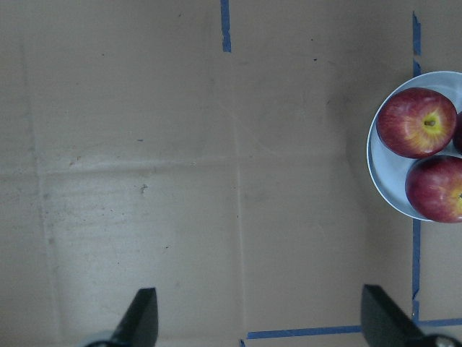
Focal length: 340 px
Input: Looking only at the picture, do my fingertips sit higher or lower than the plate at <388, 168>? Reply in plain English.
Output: In the picture, the fingertips appear lower than the plate at <388, 168>.
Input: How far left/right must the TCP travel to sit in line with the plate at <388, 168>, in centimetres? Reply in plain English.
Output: The lateral move that lines the hand up with the plate at <388, 168> is 18.2 cm right.
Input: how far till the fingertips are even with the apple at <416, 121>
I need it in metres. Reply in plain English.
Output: The axial distance from the jaws to the apple at <416, 121> is 0.206 m.
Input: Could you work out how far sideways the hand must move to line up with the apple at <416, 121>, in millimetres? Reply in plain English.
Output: Compared with the fingertips, the apple at <416, 121> sits off to the side by 180 mm right.
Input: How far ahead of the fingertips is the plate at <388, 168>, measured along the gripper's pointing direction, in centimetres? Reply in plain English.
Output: Counting only the direction the gripper points, the plate at <388, 168> is ahead of the jaw tips by 26.8 cm.
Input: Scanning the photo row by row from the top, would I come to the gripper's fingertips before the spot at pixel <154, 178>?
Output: No.
